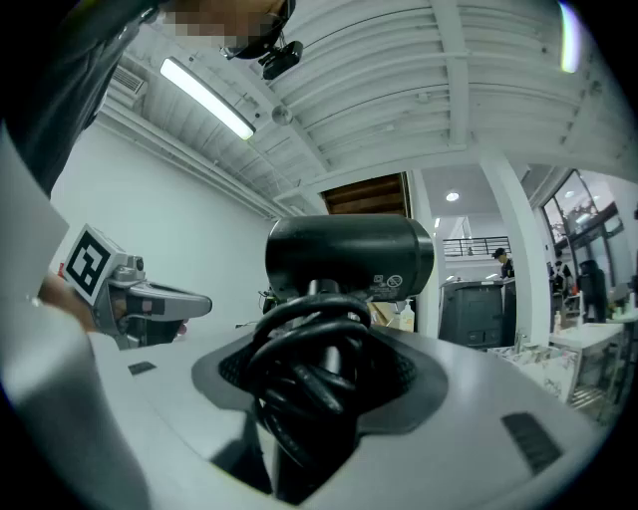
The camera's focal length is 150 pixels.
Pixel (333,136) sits 1.555 m from the camera.
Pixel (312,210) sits 3.051 m from the camera.
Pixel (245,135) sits 1.268 m from the camera.
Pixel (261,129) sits 1.495 m from the camera.
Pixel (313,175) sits 2.233 m from the camera.
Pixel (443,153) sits 1.181 m from the camera.
